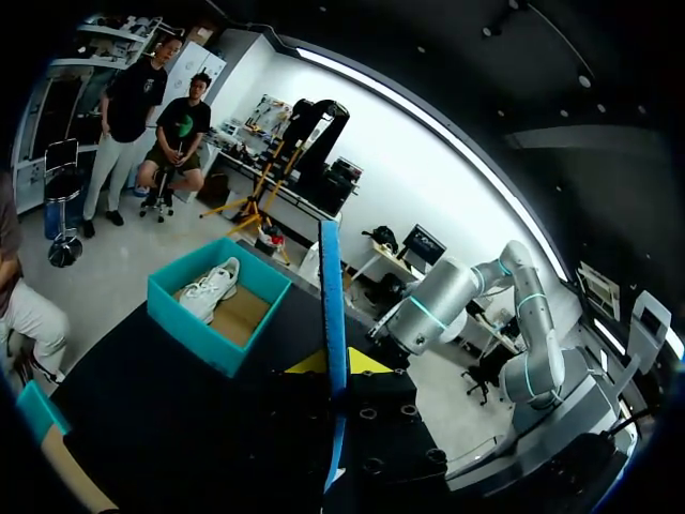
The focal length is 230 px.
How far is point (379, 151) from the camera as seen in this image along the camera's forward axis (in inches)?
107.54

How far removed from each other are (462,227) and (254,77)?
3.920 metres

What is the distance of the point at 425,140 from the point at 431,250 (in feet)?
5.104

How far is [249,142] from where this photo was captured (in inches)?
110.27

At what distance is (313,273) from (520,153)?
3.254 m

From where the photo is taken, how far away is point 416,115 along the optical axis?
2.307 m

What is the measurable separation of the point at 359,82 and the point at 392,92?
68.6 centimetres

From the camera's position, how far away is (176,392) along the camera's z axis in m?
0.343

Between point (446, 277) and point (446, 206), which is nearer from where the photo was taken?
point (446, 277)

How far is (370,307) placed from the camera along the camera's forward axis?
303.7 cm

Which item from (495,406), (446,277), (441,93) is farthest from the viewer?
(495,406)

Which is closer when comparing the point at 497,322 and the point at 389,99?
the point at 389,99

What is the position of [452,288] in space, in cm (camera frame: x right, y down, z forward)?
(19.6, 4.6, 36.3)

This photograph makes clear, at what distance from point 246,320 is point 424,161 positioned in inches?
116.54

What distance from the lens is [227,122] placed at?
2.590 metres

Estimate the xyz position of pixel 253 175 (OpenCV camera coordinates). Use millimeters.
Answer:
(-1242, -1238, 2873)

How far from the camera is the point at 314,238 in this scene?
3341 mm

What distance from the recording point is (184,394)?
0.354 meters

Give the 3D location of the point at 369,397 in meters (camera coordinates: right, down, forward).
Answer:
(0.011, 0.051, 0.074)

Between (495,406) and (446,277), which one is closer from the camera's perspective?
(446,277)

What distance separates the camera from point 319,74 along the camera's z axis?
2405mm

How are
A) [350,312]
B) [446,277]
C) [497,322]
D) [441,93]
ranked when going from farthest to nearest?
1. [497,322]
2. [441,93]
3. [350,312]
4. [446,277]

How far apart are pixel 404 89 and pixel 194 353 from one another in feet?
10.035
